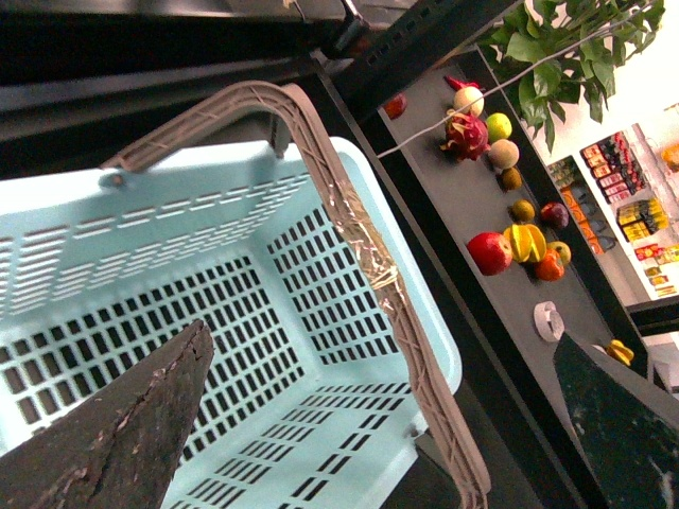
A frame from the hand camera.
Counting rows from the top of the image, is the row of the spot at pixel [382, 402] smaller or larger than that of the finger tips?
Larger
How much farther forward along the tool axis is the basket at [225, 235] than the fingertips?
35.7 cm
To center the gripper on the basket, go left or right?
Left
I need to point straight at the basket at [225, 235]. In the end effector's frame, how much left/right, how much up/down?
13.9 cm left; 14.9 cm down
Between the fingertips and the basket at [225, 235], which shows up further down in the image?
The fingertips
